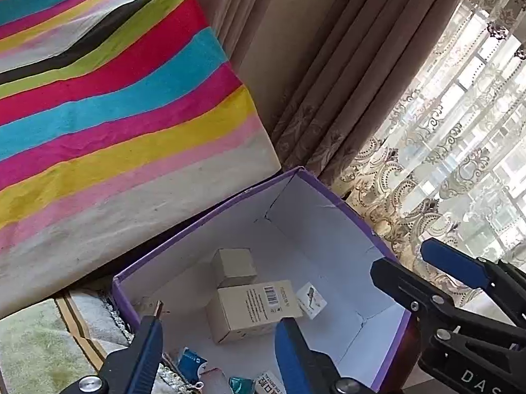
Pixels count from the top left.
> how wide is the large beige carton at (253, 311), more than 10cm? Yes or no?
no
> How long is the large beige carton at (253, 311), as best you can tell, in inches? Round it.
Roughly 4in.
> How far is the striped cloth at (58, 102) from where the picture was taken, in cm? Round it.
About 35cm.
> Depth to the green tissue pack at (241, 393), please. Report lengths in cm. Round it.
Approximately 30cm.
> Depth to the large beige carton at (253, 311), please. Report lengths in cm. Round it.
Maybe 34cm.
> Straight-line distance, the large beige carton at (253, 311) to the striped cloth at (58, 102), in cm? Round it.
Estimated: 36cm.
